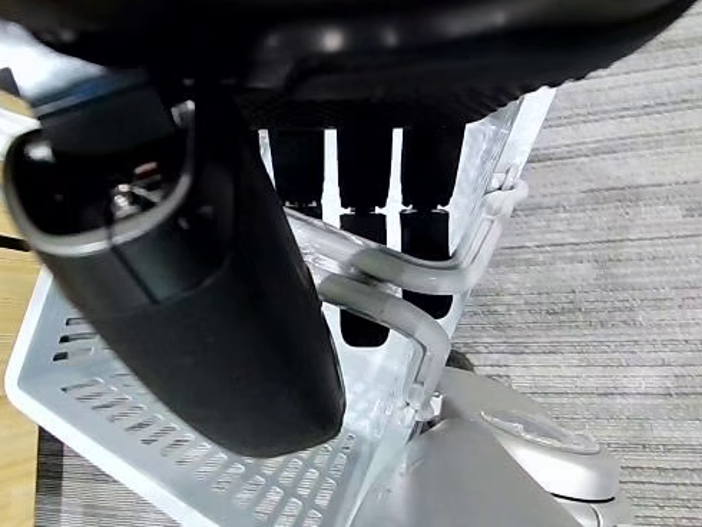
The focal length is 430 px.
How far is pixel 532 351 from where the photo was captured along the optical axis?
0.565 meters

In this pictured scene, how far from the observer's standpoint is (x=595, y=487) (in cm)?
22.6

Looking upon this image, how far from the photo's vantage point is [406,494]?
0.637ft

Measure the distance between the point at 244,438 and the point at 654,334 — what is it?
1.956 feet

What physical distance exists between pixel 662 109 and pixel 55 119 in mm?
699

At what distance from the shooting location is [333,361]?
93mm

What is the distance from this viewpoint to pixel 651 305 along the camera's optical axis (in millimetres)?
545

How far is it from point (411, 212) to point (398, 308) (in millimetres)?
40

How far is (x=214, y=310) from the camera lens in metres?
0.061

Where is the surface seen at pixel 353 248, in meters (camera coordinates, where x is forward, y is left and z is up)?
(0.107, -0.001, 0.004)

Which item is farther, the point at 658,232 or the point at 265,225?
the point at 658,232

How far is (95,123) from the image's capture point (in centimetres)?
5.5

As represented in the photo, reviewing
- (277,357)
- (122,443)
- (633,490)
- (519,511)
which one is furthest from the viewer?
(633,490)

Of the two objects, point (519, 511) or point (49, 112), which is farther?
point (519, 511)

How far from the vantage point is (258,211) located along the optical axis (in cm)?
6.5

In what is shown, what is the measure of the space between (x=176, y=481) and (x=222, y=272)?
0.275 meters

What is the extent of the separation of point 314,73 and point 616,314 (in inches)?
23.58

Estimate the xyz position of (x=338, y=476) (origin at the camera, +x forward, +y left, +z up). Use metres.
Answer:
(0.325, 0.009, -0.160)

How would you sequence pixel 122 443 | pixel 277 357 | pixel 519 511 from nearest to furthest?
pixel 277 357 → pixel 519 511 → pixel 122 443

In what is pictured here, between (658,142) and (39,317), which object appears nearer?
(39,317)

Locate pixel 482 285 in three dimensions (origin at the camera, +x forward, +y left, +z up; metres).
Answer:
(0.588, -0.175, -0.029)

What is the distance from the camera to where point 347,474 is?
32.9cm

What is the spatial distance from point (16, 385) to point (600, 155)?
66.6 cm
